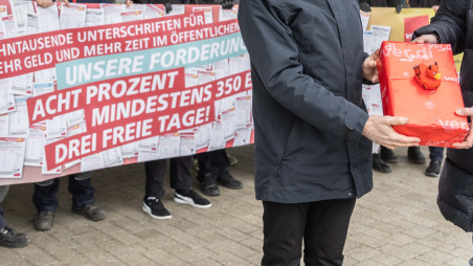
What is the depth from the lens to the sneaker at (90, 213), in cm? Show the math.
Opposite edges: (72, 206), (104, 219)
Actual size across the line of sight ≈ 27.9 cm
Size in the image = √((104 − 72)² + (219 − 206)²) = 35 px
Focal length ≈ 640 px
Depth = focal length × actual size / size in the image = 640 × 27.9 / 35 = 510.2 cm
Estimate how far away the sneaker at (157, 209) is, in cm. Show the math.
Opposite edges: (146, 197), (163, 219)
Actual size across the line of sight ≈ 22.9 cm
Size in the image = √((163 − 146)² + (219 − 197)²) = 28 px
Depth = focal length × actual size / size in the image = 640 × 22.9 / 28 = 523.4 cm
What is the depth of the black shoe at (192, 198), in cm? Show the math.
Opposite edges: (173, 193), (211, 203)
Actual size across the line of sight ≈ 33.7 cm
Size in the image = √((211 − 173)² + (203 − 193)²) = 39 px
Depth = focal length × actual size / size in the image = 640 × 33.7 / 39 = 553.0 cm
